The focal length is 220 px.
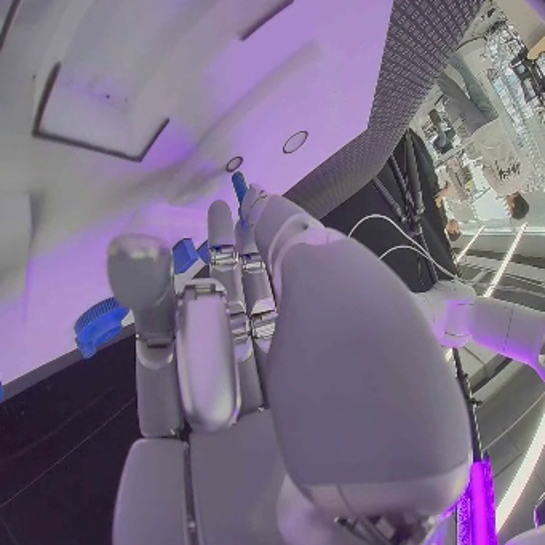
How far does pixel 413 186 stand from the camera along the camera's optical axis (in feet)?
1.86

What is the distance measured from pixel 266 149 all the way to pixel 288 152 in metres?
0.03

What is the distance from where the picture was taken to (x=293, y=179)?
241mm

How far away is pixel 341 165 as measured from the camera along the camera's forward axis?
30.5cm

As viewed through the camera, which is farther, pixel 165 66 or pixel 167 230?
pixel 167 230

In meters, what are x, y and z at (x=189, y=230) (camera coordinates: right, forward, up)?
(-0.072, 0.179, 0.028)

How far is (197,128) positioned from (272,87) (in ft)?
0.14

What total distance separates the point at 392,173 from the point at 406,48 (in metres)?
0.66

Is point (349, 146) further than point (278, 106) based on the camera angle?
Yes

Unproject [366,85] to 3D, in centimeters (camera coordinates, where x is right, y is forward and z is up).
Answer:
(7.3, 14.0, 12.3)

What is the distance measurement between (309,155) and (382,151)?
0.25 meters

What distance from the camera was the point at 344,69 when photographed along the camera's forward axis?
111 mm

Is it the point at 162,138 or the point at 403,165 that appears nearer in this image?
the point at 162,138

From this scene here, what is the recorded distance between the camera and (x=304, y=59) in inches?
3.54

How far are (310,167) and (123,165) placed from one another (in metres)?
0.20

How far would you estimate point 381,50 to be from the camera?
0.347 ft

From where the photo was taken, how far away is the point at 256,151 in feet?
0.46

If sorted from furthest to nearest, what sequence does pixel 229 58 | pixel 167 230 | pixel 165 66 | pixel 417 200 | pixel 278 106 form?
pixel 417 200 > pixel 167 230 > pixel 278 106 > pixel 229 58 > pixel 165 66

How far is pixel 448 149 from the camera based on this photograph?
2.43 meters

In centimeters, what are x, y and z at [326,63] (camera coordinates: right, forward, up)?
(2.8, 9.9, 9.6)

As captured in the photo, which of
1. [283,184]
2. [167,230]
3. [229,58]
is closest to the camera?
[229,58]

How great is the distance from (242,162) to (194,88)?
0.235ft

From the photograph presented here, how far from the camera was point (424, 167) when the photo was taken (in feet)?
4.06
